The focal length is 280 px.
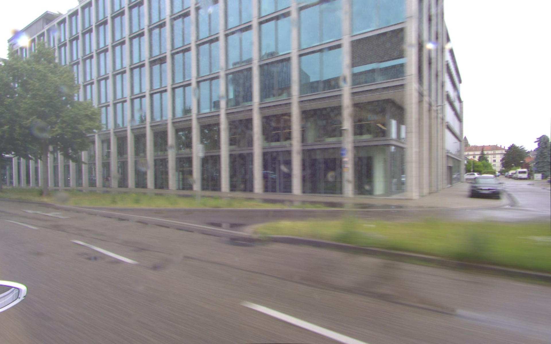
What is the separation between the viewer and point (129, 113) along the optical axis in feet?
111

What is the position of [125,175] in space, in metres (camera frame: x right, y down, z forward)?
(-21.75, -0.24, 40.83)

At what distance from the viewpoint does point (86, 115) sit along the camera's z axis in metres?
22.7

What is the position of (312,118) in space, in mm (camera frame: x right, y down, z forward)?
(3243, -5017, 24962)

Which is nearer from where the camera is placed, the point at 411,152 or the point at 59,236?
the point at 59,236

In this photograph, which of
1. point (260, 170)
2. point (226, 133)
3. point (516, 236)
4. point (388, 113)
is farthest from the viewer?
point (226, 133)

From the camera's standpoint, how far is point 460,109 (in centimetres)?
4959

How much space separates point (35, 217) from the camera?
1100 centimetres

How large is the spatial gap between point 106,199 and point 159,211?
21.6 ft

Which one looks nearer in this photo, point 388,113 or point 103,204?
point 103,204

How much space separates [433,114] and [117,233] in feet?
80.9

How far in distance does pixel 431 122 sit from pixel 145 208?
22753 millimetres

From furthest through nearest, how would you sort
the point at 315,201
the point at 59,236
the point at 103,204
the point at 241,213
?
the point at 315,201 → the point at 103,204 → the point at 241,213 → the point at 59,236

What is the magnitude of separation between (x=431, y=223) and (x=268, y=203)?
9.80 m

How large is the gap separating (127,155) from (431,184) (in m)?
38.9

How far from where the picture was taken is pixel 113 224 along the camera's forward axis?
9185 millimetres

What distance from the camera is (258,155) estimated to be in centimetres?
2391

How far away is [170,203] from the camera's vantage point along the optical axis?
14.3 m

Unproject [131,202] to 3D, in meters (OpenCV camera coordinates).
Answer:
(-7.82, 1.30, 15.20)

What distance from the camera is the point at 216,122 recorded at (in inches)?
1119

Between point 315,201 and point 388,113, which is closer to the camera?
point 315,201

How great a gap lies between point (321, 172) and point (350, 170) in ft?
11.7

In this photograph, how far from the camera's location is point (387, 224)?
8.45 m
